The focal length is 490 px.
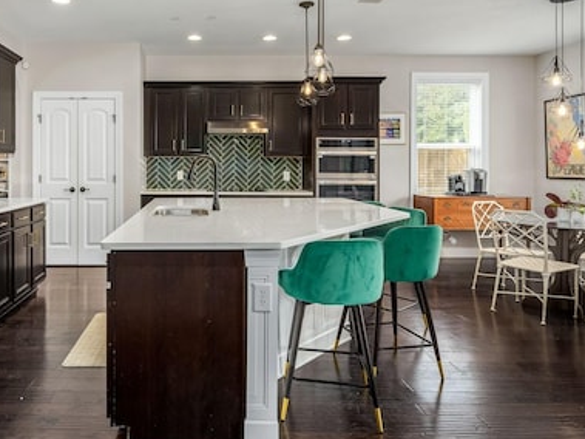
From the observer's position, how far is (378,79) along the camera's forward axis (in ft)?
20.1

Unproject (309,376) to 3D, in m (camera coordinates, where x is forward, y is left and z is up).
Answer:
(2.93, -0.08, -0.91)

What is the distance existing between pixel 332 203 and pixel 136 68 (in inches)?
121

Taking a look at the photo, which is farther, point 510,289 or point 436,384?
point 510,289

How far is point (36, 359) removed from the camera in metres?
2.99

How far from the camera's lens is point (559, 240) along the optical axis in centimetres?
462

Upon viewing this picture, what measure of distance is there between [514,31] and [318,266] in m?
4.73

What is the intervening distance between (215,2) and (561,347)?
3.86 m

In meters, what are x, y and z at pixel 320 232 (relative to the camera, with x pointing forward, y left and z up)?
(2.40, -0.13, -0.06)

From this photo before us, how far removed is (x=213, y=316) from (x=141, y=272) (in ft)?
1.18

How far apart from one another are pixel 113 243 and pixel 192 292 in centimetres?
39

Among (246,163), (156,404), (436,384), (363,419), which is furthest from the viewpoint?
(246,163)

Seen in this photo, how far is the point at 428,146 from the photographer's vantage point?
6856mm

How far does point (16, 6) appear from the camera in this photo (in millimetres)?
4215

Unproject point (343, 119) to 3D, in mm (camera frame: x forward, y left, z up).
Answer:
(6135, -618, 1260)

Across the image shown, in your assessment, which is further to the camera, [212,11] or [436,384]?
[212,11]

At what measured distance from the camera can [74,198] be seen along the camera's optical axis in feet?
18.6

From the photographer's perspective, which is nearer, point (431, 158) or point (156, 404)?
point (156, 404)

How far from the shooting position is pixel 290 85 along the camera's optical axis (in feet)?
20.3

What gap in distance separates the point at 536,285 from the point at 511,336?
5.63 ft

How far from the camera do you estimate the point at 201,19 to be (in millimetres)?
4770

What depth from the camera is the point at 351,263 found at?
7.32 ft

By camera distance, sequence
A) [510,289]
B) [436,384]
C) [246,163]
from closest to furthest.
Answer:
[436,384] → [510,289] → [246,163]
